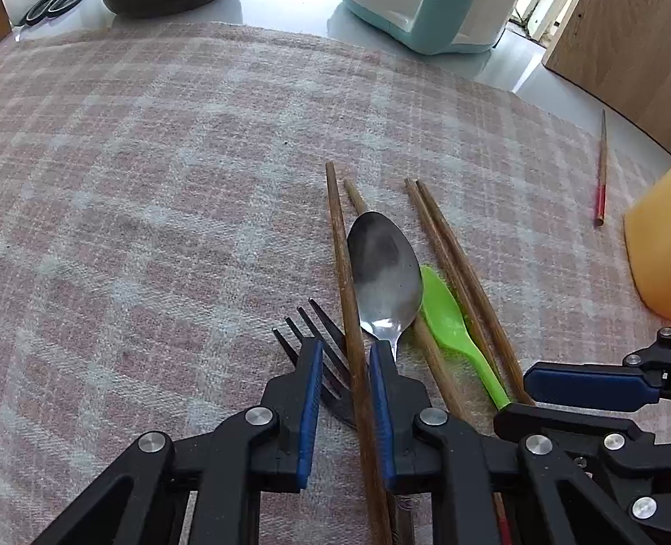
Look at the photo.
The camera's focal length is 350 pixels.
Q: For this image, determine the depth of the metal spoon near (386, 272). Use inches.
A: It's 5.6 in away.
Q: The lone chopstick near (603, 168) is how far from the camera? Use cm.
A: It's 22.7 cm away.
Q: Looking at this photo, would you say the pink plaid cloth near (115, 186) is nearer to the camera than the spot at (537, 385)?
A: no
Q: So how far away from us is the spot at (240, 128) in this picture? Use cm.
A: I'd estimate 17.7 cm.
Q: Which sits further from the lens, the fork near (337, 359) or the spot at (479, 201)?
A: That would be the spot at (479, 201).
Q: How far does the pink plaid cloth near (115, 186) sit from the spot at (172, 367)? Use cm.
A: Close to 9.9 cm.
